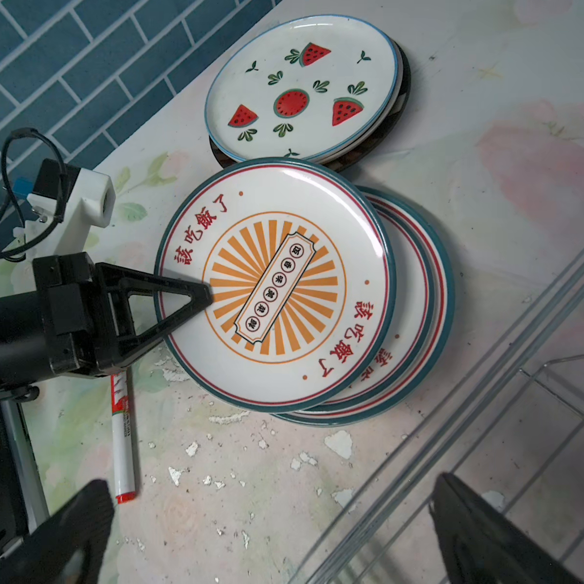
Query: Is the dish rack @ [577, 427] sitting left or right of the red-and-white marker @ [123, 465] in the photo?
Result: right
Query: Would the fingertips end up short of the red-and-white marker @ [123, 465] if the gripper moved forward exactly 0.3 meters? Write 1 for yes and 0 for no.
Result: 0
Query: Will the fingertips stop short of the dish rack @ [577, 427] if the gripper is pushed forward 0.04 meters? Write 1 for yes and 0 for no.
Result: 1
